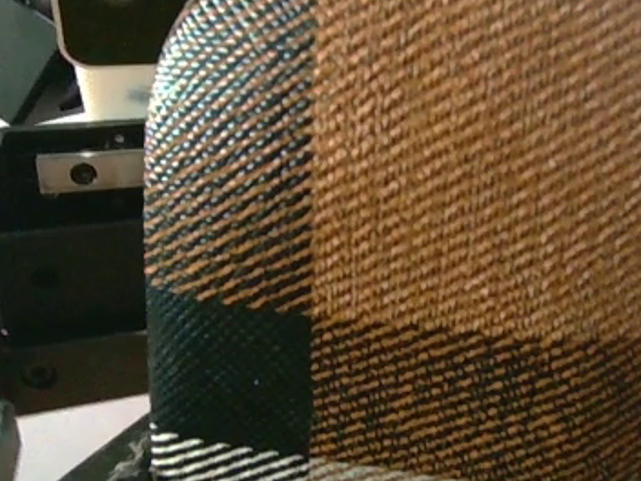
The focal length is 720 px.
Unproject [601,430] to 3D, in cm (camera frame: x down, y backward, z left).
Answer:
(1.8, -6.6, -2.7)

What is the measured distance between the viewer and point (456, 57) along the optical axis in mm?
59

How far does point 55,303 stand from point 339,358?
0.434 ft

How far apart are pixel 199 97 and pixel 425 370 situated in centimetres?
3.2

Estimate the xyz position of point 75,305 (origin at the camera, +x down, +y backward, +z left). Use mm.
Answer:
(15, -183, 59)

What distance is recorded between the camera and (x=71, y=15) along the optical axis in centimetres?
15.1

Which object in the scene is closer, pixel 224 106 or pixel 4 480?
pixel 224 106

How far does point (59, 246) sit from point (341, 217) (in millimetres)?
131

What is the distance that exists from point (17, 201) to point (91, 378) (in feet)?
0.152

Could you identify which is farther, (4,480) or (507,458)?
(4,480)

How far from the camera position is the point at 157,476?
0.249 ft

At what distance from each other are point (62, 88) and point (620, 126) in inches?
8.80

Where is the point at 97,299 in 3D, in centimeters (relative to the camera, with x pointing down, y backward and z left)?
(1.4, -18.4, 5.4)

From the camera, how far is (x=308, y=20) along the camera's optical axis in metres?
0.060

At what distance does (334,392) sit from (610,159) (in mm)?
33

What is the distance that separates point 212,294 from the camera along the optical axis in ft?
0.222

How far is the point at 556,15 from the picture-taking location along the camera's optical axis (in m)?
0.058

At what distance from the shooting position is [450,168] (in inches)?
2.41

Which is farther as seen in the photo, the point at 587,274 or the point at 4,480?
the point at 4,480

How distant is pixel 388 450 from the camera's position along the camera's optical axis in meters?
0.069

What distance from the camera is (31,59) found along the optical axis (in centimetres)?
23.6
